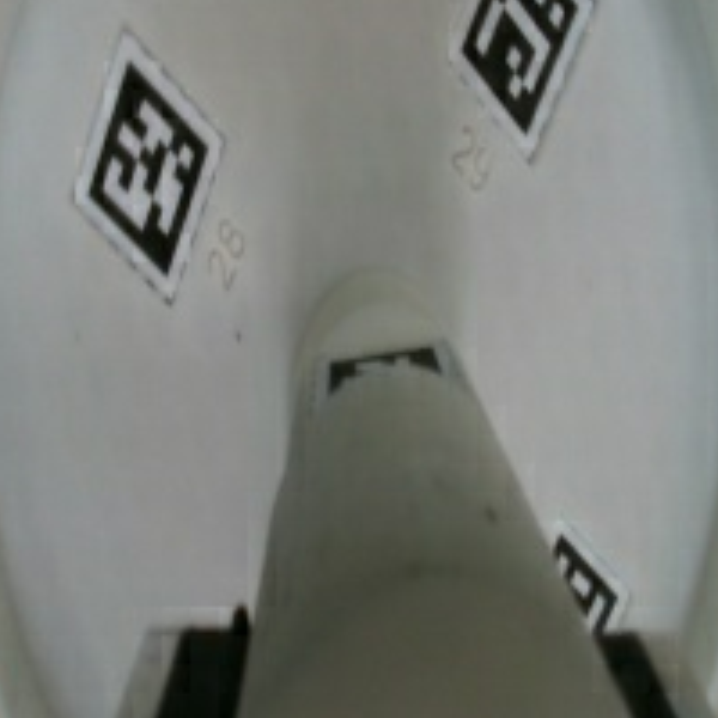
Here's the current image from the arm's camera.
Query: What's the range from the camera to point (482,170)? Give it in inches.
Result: 5.5in
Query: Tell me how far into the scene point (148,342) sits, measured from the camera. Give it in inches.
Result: 5.4in
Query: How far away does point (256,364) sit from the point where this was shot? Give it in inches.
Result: 5.5in
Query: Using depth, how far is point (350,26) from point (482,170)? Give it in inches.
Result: 1.5in
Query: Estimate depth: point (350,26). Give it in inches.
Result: 5.2in
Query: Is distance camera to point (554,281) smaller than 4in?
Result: no
